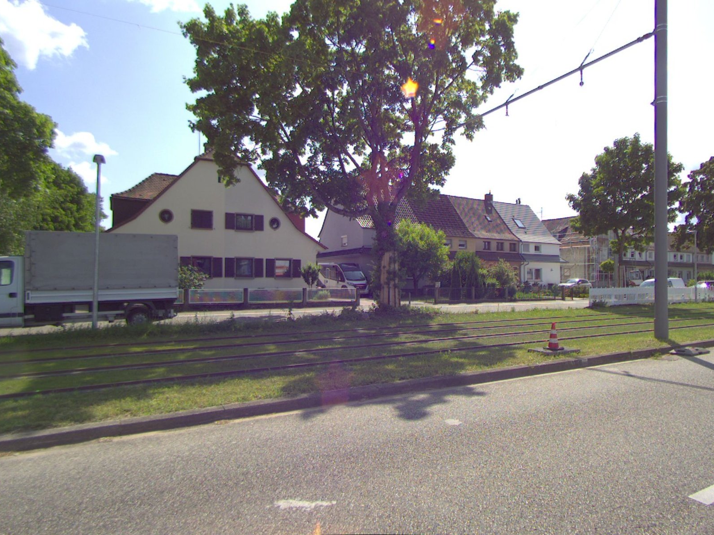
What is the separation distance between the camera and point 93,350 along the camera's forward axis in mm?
9282

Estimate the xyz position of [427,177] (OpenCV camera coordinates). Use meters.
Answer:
(3.07, -3.75, 19.00)

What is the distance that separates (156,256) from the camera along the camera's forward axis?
1361cm

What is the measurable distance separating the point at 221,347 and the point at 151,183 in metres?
22.9

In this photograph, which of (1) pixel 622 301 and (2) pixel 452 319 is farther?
(1) pixel 622 301

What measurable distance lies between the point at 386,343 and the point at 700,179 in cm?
3889

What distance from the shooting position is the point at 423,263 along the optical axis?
34.5 m

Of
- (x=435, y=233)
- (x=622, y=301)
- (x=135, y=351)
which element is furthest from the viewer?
(x=435, y=233)

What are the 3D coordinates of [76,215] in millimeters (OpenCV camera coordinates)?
(-24121, -4302, 38978)

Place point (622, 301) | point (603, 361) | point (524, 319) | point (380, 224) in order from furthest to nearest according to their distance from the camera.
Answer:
point (622, 301), point (380, 224), point (524, 319), point (603, 361)

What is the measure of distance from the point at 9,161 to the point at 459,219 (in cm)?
3864

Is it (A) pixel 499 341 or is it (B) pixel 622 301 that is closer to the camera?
(A) pixel 499 341

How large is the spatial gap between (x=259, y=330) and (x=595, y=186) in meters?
21.6

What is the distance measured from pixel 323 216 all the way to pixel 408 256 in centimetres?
1302

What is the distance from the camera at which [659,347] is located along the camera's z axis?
9.32m

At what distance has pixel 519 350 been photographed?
832 cm

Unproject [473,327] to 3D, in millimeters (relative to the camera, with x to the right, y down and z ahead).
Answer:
(3494, 1743, 13008)

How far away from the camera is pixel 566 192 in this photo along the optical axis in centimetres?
2715

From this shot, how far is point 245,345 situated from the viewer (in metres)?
9.95

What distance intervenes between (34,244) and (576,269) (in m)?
54.4

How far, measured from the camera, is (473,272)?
30494 millimetres

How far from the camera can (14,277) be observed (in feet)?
39.6
